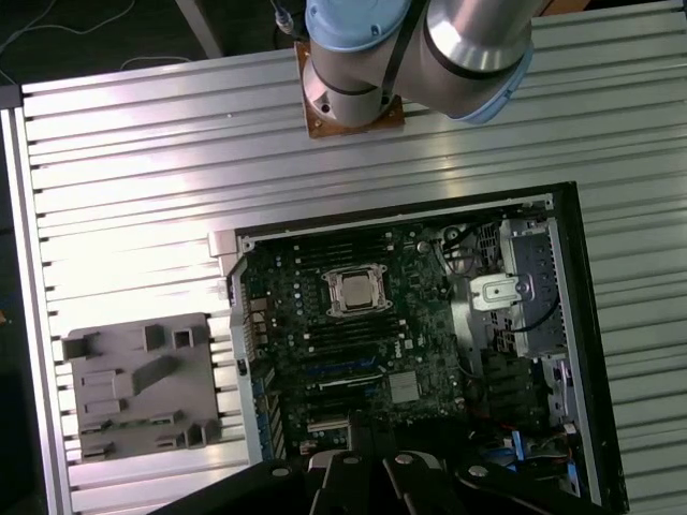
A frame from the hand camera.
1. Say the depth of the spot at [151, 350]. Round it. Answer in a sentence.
The camera is separated from the spot at [151, 350] by 0.64 metres.
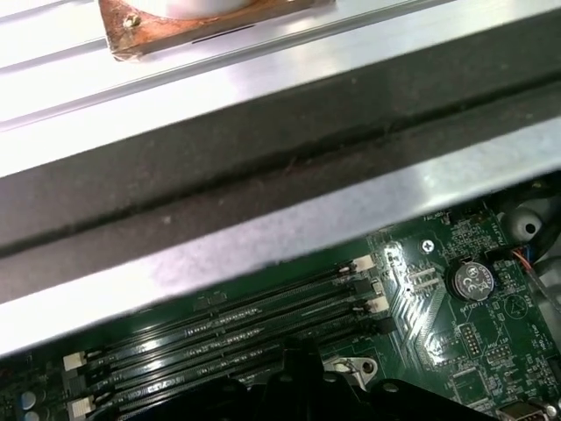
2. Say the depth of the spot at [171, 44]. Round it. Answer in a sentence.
The camera is separated from the spot at [171, 44] by 0.23 metres.
